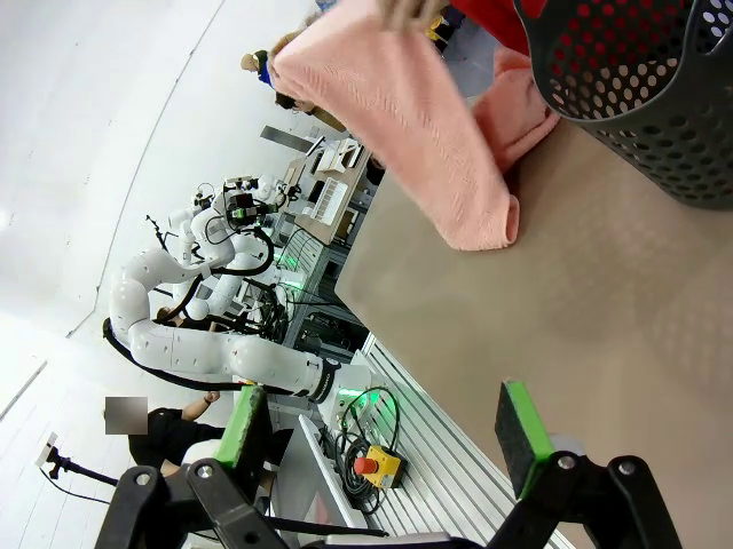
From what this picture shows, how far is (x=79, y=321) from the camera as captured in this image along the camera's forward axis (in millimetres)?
3777

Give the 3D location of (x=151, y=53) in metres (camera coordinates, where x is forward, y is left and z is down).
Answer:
(3.088, 2.010, -2.133)

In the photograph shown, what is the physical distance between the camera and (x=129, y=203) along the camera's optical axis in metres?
3.558

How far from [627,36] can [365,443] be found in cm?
100.5

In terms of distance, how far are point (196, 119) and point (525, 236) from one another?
3.719 meters

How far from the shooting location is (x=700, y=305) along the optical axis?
1.020ft

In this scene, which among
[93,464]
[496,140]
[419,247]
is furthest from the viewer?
[93,464]

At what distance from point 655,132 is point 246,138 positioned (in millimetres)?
3905

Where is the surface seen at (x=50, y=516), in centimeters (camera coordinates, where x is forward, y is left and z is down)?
(166.6, 190.4, 141.1)

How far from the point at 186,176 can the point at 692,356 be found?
13.311 feet

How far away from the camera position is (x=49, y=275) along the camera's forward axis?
3.516 metres

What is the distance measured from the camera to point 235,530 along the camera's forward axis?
78mm

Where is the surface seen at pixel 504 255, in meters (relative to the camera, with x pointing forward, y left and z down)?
(0.615, -0.210, -0.041)

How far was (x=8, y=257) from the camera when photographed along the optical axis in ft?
10.670

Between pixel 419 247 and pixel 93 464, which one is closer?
pixel 419 247

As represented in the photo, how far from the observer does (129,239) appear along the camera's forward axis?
3.682 m

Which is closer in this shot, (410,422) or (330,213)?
(410,422)

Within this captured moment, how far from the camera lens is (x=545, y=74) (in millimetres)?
340

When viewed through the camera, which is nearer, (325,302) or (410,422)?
(410,422)

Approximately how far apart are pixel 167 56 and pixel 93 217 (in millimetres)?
1735

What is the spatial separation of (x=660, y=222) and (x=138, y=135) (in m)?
4.102

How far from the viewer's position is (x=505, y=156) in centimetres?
62.0

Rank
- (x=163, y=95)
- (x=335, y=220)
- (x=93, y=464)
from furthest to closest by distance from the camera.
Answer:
(x=163, y=95)
(x=93, y=464)
(x=335, y=220)
